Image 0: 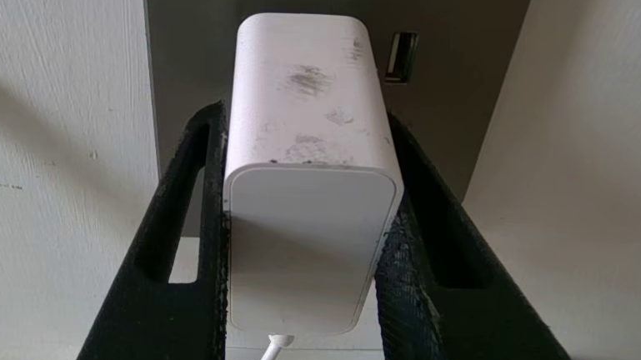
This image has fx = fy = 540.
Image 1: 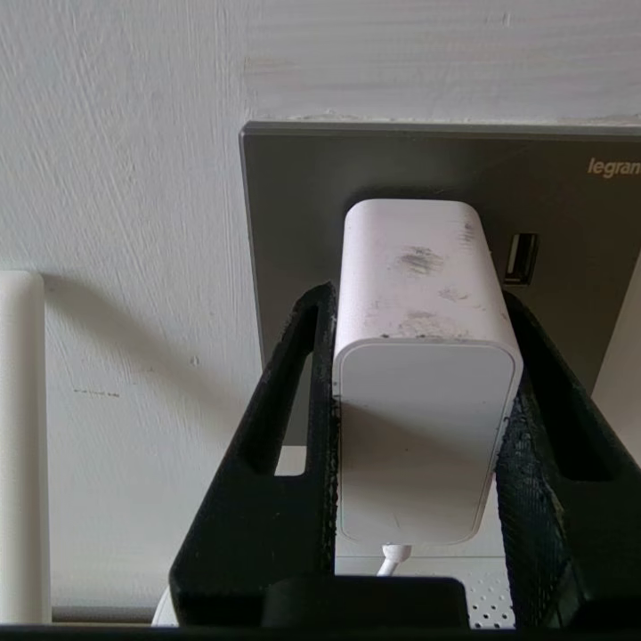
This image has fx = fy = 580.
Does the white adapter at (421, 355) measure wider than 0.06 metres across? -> No
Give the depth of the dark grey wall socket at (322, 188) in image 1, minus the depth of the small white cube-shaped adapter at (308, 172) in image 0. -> 0.030 metres
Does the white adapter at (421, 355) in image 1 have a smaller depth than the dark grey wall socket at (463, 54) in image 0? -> Yes
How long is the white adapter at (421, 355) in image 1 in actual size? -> 0.071 metres
